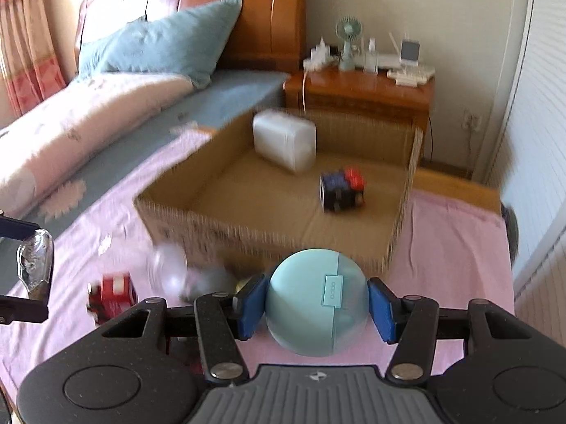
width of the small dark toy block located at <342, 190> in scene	5 centimeters
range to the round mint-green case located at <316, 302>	12 centimeters
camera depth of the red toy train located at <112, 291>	22 centimeters
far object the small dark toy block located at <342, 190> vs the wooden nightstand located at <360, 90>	the wooden nightstand
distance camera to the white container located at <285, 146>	39 centimeters
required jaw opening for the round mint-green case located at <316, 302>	4 centimeters
